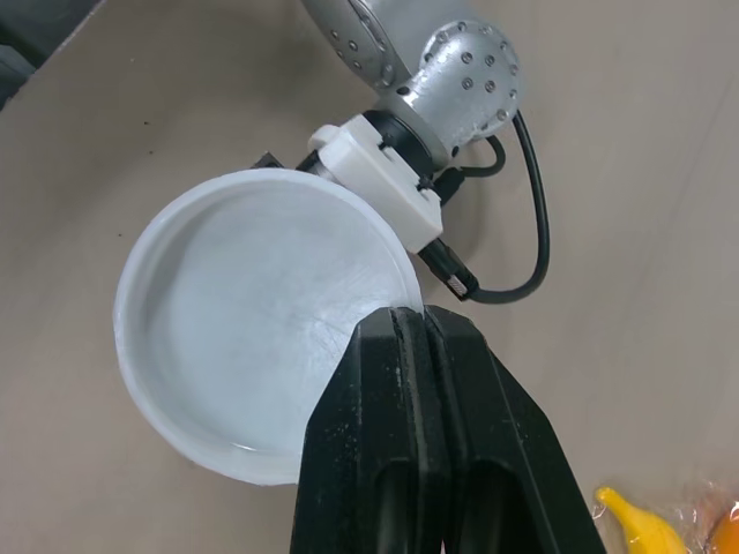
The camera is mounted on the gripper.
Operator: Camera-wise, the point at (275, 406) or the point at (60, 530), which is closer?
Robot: point at (275, 406)
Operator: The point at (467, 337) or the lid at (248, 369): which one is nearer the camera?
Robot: point at (467, 337)
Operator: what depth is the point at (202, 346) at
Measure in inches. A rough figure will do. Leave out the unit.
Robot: 4
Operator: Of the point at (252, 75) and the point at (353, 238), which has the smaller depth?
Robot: point at (353, 238)
